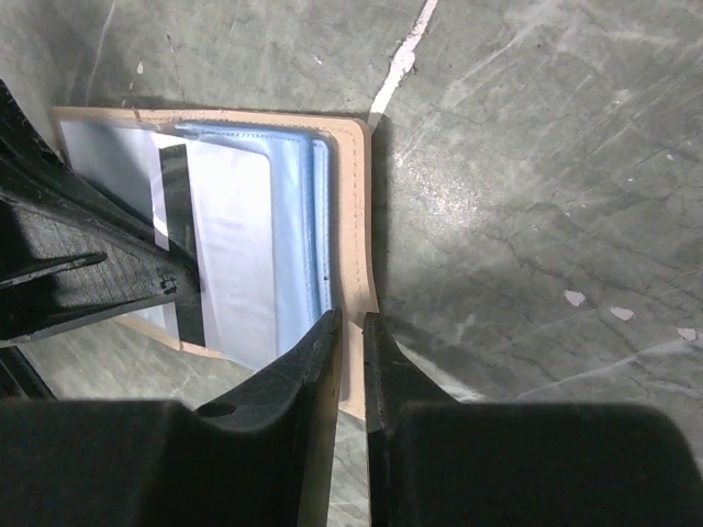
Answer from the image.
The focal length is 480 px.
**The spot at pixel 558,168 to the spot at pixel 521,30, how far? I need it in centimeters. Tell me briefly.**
Somewhere around 3cm.

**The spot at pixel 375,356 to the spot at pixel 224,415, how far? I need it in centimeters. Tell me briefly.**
Somewhere around 4cm.

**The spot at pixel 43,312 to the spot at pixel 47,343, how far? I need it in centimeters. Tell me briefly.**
Somewhere around 20cm.

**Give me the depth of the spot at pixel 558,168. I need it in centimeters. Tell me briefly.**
Roughly 11cm.

